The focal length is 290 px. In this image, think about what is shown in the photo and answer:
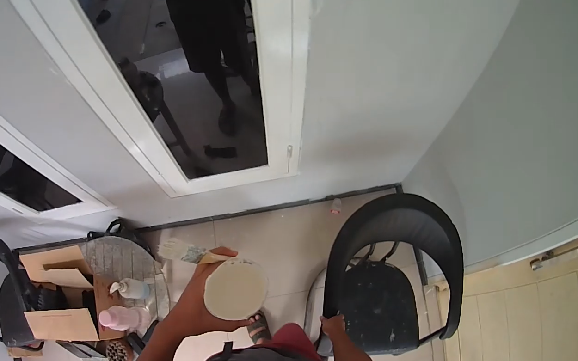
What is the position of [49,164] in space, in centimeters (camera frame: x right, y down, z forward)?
(-84.2, -7.7, 74.8)

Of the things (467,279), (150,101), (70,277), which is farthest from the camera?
(150,101)

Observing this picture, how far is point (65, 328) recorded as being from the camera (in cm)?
62.4

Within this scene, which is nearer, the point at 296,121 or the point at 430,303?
the point at 296,121

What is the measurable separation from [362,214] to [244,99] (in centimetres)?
135.2

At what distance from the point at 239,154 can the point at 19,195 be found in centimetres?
156.0

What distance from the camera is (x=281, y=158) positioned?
3.759 ft

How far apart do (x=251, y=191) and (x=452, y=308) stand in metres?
1.054

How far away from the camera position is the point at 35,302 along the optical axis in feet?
2.145

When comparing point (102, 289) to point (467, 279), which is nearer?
point (102, 289)

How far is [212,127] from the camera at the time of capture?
186.6cm

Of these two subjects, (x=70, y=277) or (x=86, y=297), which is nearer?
(x=70, y=277)

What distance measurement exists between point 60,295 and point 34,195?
1.079m

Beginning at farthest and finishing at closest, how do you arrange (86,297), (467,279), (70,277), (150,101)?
(150,101), (467,279), (86,297), (70,277)

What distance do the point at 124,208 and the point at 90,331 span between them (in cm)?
72.5

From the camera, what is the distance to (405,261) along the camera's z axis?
158.0cm

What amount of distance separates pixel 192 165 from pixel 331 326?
142.9cm

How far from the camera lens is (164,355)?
1.150 ft

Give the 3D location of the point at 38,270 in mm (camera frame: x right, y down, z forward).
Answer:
(-896, 315, 691)

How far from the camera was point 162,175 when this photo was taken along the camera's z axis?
106.6cm

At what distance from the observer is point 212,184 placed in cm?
123.7

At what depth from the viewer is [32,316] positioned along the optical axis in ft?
1.948

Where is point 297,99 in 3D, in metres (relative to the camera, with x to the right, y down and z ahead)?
(0.030, -0.248, 0.847)
